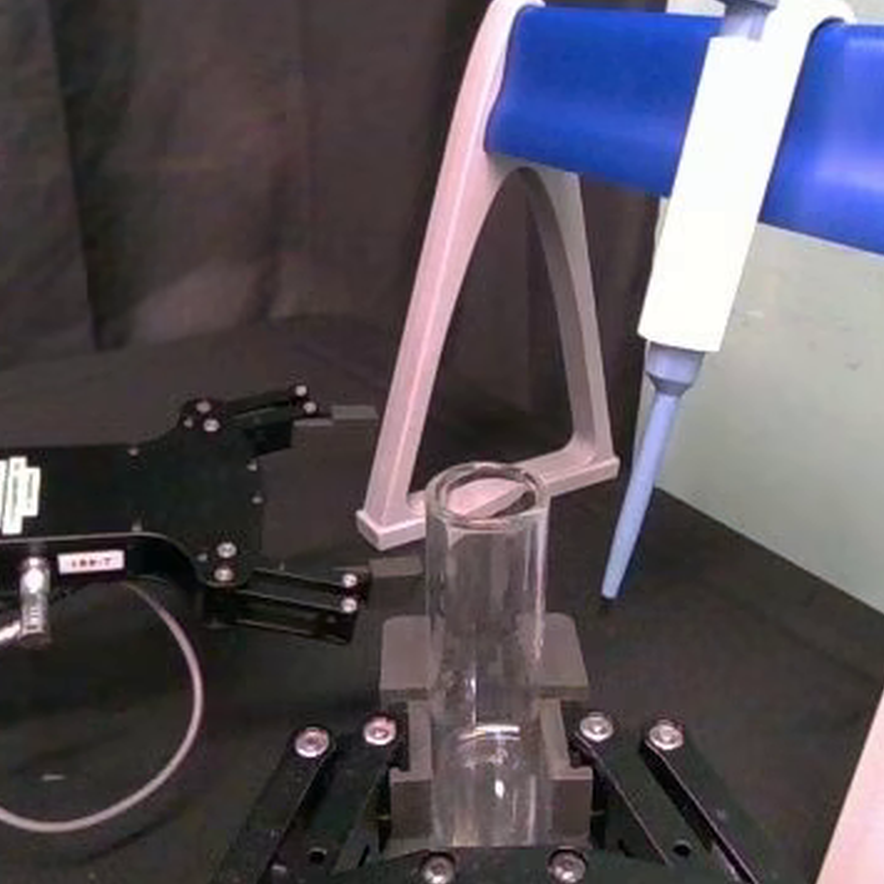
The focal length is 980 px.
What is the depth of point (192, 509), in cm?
33.8
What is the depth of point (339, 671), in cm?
42.5
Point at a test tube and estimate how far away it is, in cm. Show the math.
Location: (509, 561)
Opposite edges: (432, 654), (539, 654)
Size in pixels = 539 - 432 = 107 px
Real size ≈ 1.5 cm
Distance = focal length * real size / size in pixels = 980 * 1.5 / 107 = 13.7 cm
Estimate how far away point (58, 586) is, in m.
0.328
